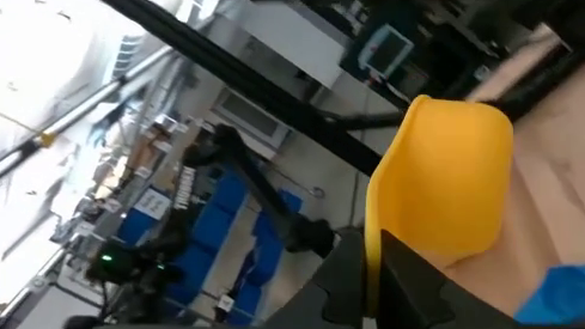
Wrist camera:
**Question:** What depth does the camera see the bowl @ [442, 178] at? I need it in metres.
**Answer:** The depth is 0.133 metres.

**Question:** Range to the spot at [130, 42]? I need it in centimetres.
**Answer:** The depth is 422.6 centimetres.

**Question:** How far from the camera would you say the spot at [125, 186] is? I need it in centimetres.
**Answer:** Roughly 341.0 centimetres.

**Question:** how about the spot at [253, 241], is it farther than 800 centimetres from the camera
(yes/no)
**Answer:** no

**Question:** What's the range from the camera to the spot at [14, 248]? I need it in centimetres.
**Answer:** Somewhere near 332.1 centimetres.

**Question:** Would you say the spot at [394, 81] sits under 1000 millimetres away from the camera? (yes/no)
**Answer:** no

